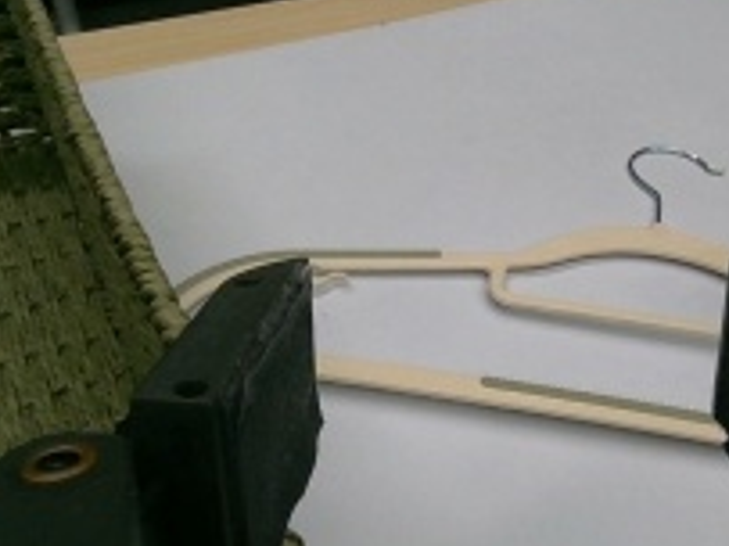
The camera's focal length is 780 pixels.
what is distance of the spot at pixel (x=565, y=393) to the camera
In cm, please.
30.0

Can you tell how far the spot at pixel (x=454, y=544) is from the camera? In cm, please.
25.4

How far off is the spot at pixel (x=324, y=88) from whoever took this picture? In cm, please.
47.0

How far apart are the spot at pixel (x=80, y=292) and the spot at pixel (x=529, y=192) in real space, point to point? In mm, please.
215

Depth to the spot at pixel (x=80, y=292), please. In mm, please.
337

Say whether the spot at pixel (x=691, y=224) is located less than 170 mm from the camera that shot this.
no

